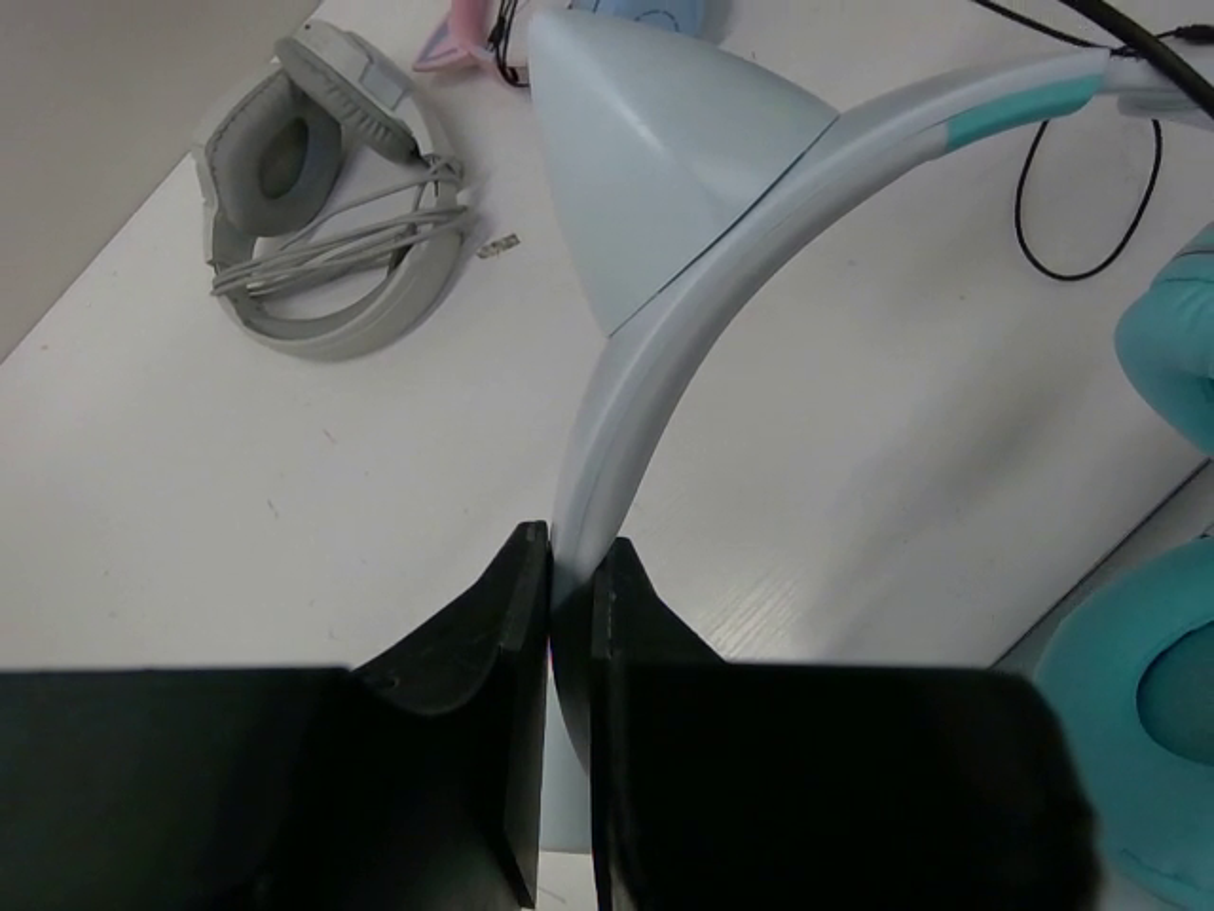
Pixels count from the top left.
Input: To pick up the headphones seen at (272,150), how wide is it across? Answer in a sentence.
Output: For the headphones seen at (272,150), the width is 19.0 cm.
